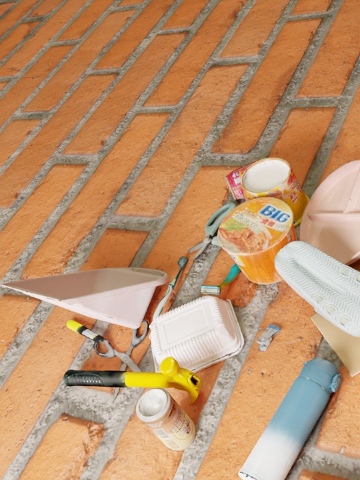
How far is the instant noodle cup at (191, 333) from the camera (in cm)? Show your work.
Edge pixels: (152, 355), (237, 319)
True span across the line of sight ≈ 17.0 cm
Apparent span = sqrt((237 - 152)^2 + (355 - 319)^2) = 92 px
Focal length ≈ 610 px
Distance from the camera = focal length * true span / apparent span = 610 * 17.0 / 92 = 112.7 cm
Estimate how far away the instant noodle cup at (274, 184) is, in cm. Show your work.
Edge pixels: (247, 166), (306, 206)
True span across the line of sight ≈ 14.9 cm
Apparent span = sqrt((306 - 247)^2 + (206 - 166)^2) = 71 px
Distance from the camera = focal length * true span / apparent span = 610 * 14.9 / 71 = 128.0 cm
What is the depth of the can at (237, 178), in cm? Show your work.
Edge pixels: (254, 161), (240, 200)
True span across the line of sight ≈ 9.4 cm
Apparent span = sqrt((254 - 240)^2 + (200 - 161)^2) = 41 px
Distance from the camera = focal length * true span / apparent span = 610 * 9.4 / 41 = 139.9 cm
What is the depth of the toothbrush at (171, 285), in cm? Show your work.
Edge pixels: (185, 256), (153, 318)
True span across the line of sight ≈ 14.1 cm
Apparent span = sqrt((185 - 153)^2 + (318 - 256)^2) = 70 px
Distance from the camera = focal length * true span / apparent span = 610 * 14.1 / 70 = 122.9 cm
